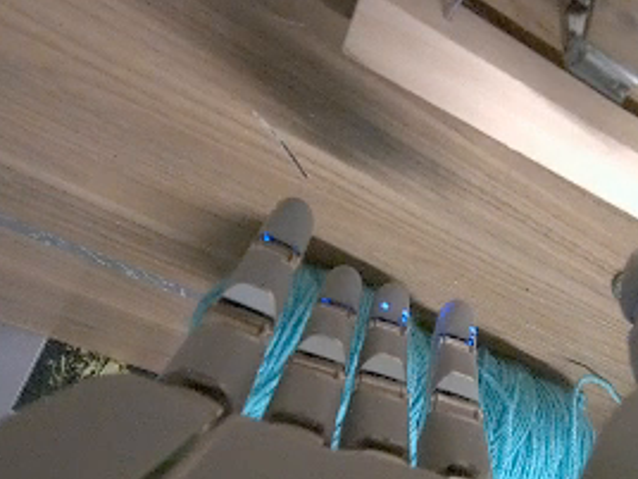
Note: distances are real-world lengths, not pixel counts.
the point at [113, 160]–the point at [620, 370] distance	32.2 cm
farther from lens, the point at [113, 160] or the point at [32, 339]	the point at [32, 339]
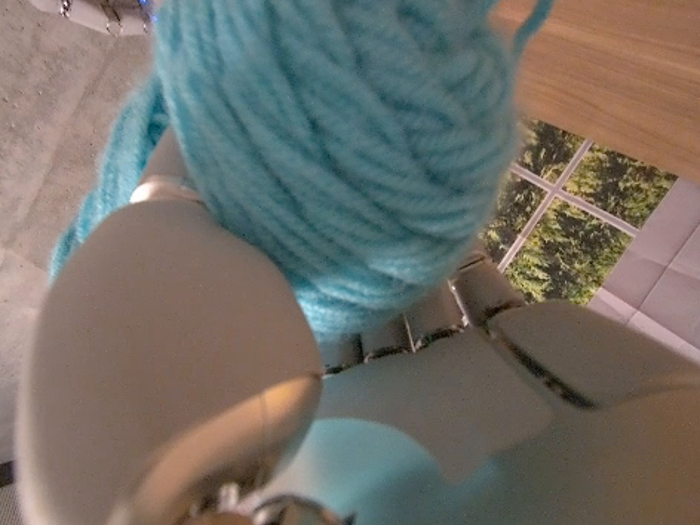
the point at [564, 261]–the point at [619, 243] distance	7.2 cm
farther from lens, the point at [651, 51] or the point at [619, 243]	the point at [619, 243]
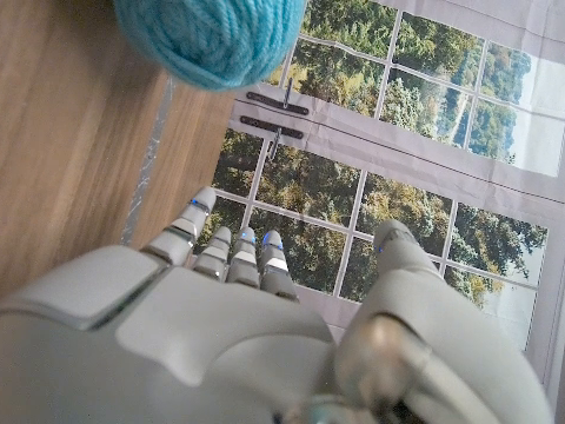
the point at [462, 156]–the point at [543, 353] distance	39.8 cm
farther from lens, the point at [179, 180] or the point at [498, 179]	the point at [498, 179]
